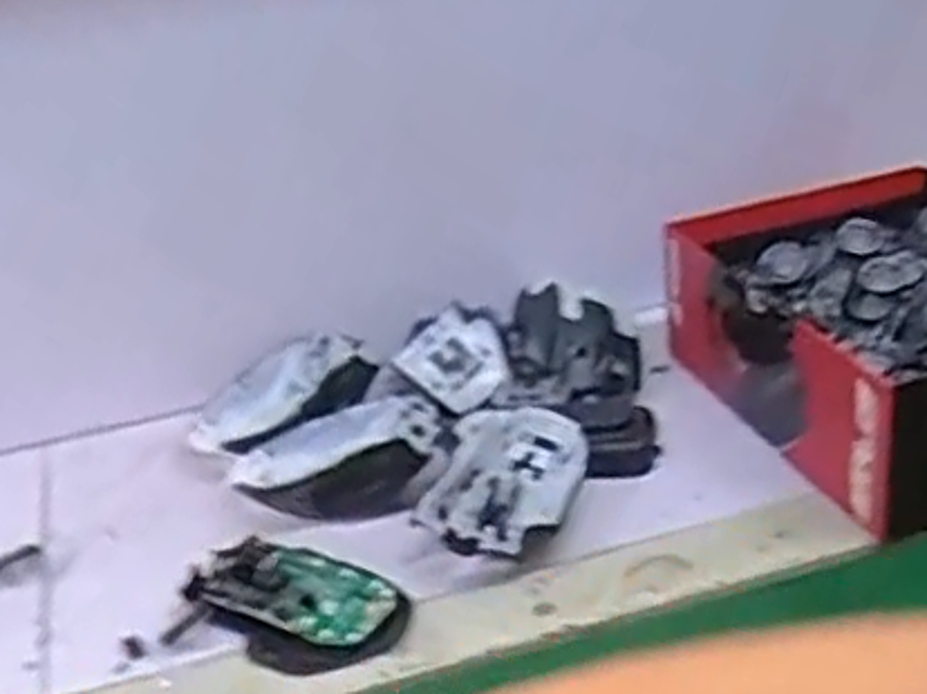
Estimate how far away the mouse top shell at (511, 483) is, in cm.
65.6
